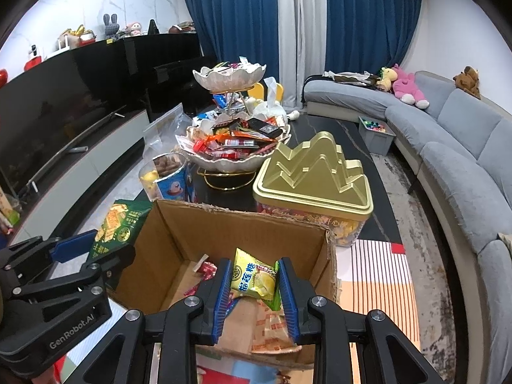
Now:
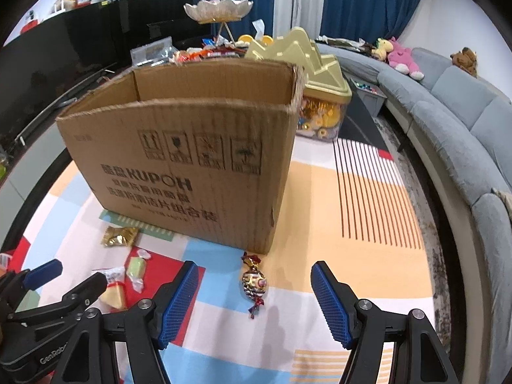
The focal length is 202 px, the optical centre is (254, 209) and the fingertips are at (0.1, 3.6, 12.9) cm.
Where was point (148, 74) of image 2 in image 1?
[174, 210]
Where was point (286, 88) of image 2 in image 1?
[316, 244]
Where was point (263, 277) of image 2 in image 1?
out of view
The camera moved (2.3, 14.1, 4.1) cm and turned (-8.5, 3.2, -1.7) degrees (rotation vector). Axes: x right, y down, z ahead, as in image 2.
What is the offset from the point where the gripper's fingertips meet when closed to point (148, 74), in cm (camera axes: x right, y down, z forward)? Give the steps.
In image 1: (174, 210)
Lens distortion: too large to triangulate
Depth ≈ 19.8 cm
Right of the camera ≈ -14.3 cm
Down from the camera ≈ -18.1 cm
From the fingertips = (right, down, depth) - fingertips = (-14.3, -18.1, 19.8) - (0.1, 3.6, 12.9) = (-14.4, -21.7, 6.9) cm
Would the fingertips close on that exact spot? no
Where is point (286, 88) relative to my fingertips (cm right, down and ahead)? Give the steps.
In image 1: (316, 244)
Lens distortion: too large to triangulate
Depth ≈ 19.0 cm
Right of the camera ≈ 3.5 cm
Down from the camera ≈ -13.2 cm
From the fingertips = (right, down, depth) - fingertips = (3.5, -13.2, 19.0) - (0.1, 3.6, 12.9) = (3.4, -16.8, 6.1) cm
Would the fingertips close on that exact spot? no
